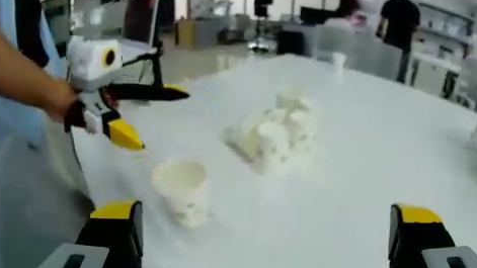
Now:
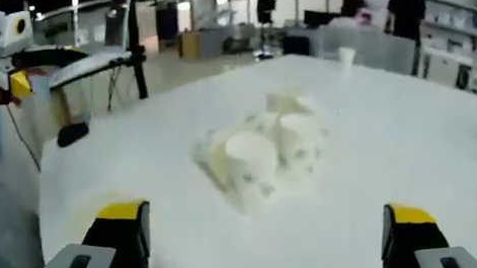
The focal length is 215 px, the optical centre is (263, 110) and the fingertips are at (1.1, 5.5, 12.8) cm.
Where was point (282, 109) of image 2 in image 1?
[289, 107]
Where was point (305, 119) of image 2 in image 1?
[306, 115]
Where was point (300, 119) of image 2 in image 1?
[303, 115]
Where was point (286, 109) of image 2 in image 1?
[292, 107]
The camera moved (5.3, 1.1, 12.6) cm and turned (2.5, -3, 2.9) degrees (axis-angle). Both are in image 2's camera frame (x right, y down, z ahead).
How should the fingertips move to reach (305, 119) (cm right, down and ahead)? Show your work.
Same point in image 1: (306, 115)
Lens distortion: too large to triangulate
Depth by eye ≈ 27.3 cm
Right of the camera = (x - centre x) × depth / focal length = (305 - 263) × 27.3 / 215 = 5.3 cm
Down from the camera = (y - centre y) × depth / focal length = (119 - 110) × 27.3 / 215 = 1.1 cm
From the fingertips = (right, down, depth) - fingertips = (5.3, 1.1, 27.3) - (1.1, 5.5, 12.8) = (4.2, -4.4, 14.5) cm
Between the fingers? no
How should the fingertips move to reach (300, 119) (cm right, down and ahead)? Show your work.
Same point in image 1: (303, 115)
Lens distortion: too large to triangulate
Depth by eye ≈ 27.0 cm
Right of the camera = (x - centre x) × depth / focal length = (300 - 263) × 27.0 / 215 = 4.6 cm
Down from the camera = (y - centre y) × depth / focal length = (119 - 110) × 27.0 / 215 = 1.1 cm
From the fingertips = (right, down, depth) - fingertips = (4.6, 1.1, 27.0) - (1.1, 5.5, 12.8) = (3.5, -4.4, 14.2) cm
Between the fingers? no
